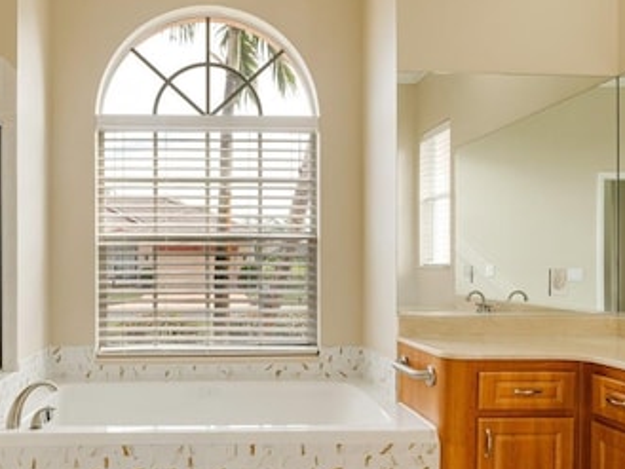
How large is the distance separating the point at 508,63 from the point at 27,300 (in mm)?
2516

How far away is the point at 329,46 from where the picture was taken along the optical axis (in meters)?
3.43

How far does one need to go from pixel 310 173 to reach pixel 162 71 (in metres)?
1.01

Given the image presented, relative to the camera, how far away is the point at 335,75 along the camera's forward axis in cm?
343

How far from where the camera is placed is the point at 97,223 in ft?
10.4

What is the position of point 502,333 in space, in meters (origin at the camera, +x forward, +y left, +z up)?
(2.95, -0.87, -0.47)

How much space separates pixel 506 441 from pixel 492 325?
665 millimetres

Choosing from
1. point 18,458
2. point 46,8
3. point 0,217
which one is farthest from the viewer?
point 46,8

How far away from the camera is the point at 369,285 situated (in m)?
3.25

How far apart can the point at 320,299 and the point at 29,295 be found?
5.03 ft

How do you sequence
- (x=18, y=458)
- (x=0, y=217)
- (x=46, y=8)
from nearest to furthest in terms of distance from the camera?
(x=18, y=458) → (x=0, y=217) → (x=46, y=8)

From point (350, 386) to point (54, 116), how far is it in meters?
2.13

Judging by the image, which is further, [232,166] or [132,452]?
[232,166]

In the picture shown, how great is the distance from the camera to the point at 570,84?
311cm

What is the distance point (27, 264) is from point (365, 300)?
176cm

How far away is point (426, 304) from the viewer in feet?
9.45

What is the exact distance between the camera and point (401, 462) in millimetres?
2373

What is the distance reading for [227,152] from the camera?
3352mm

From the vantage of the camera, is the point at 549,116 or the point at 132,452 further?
the point at 549,116

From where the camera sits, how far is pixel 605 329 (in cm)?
304

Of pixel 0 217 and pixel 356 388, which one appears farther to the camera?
pixel 356 388

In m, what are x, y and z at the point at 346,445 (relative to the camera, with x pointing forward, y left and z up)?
(2.34, -0.13, -0.82)

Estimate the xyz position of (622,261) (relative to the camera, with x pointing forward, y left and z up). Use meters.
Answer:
(2.96, -1.38, -0.13)
